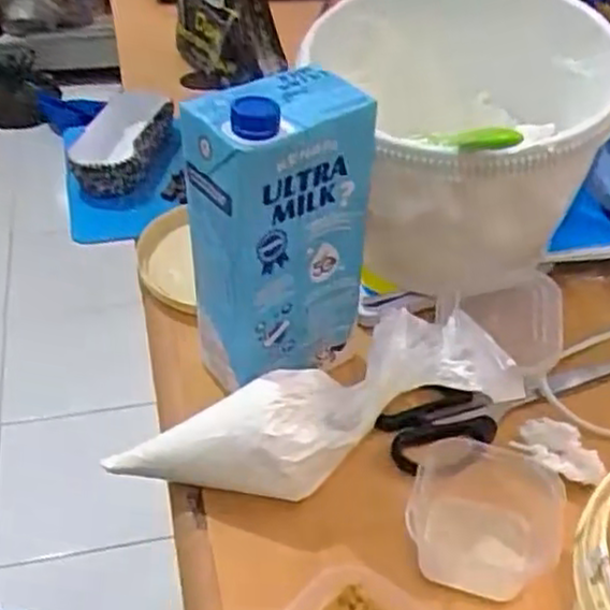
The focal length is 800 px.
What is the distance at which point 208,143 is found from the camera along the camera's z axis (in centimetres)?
41.5

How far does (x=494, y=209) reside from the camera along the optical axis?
48.1 centimetres

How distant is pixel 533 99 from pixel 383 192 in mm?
209

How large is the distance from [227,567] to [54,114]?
2.10 metres

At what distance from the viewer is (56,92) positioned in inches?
90.73

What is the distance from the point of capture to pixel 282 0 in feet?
3.47

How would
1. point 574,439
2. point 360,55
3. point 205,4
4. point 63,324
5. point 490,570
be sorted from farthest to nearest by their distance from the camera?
point 63,324 → point 205,4 → point 360,55 → point 574,439 → point 490,570

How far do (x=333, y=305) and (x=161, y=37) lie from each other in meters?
0.73

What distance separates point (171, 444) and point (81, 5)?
2240 mm

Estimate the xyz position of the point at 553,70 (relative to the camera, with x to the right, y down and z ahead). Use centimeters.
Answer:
(18.4, -17.4, 59.2)

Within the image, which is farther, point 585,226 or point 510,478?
point 585,226

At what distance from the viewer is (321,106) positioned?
1.410 feet

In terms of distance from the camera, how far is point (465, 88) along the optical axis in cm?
63.5

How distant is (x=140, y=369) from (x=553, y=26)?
1615 mm

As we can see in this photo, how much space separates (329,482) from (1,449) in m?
1.15

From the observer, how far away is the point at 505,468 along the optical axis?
475 millimetres

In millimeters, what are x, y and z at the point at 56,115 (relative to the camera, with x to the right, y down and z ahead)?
(-705, -538, 2307)

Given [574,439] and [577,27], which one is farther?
[577,27]

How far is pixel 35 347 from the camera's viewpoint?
6.717ft

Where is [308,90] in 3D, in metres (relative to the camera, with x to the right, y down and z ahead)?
(0.002, -0.118, 0.444)

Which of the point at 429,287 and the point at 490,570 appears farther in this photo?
the point at 429,287

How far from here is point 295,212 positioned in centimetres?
44.7

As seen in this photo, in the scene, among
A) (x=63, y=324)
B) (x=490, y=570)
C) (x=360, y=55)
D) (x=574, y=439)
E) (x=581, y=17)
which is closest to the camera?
(x=490, y=570)
